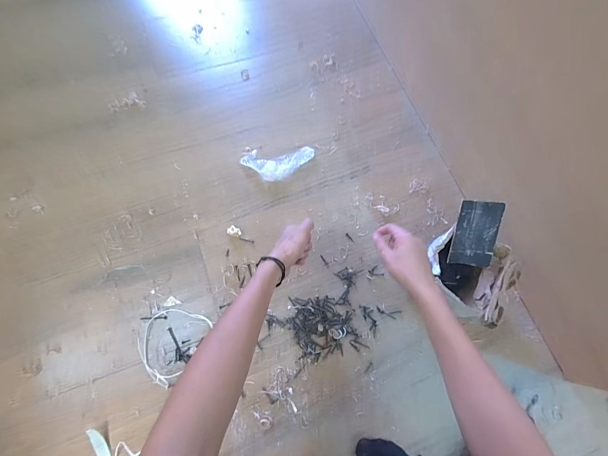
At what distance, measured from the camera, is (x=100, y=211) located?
0.558 m

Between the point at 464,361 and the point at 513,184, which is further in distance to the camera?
the point at 513,184

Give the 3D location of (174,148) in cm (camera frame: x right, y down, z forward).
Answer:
(-28.4, -17.5, 61.2)

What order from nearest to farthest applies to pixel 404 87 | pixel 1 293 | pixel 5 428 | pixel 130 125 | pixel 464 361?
pixel 464 361
pixel 5 428
pixel 1 293
pixel 130 125
pixel 404 87

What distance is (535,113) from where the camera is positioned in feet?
1.341

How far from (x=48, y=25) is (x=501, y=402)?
1.181m

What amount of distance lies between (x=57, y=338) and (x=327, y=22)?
0.924 meters

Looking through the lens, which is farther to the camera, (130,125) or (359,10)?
(359,10)

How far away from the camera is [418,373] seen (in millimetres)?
504

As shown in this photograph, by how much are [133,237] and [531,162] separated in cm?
71.9

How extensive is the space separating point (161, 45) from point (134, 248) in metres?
0.517

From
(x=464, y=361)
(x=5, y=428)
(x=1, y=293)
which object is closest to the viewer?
(x=464, y=361)

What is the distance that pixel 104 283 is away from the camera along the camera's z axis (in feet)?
1.720

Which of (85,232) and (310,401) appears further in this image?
(85,232)

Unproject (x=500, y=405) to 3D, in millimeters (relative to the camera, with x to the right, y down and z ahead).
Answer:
(207, 187, 294)

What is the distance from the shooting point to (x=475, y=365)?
12.67 inches

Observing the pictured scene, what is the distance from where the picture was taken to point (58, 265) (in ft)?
1.730

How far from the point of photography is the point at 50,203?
22.02 inches

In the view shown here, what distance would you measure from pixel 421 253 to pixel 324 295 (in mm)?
196

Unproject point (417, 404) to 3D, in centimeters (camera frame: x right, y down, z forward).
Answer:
(20.0, 31.1, 49.1)

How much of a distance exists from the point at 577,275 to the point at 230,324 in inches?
20.83

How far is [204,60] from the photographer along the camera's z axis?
2.269ft

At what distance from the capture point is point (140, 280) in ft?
1.740
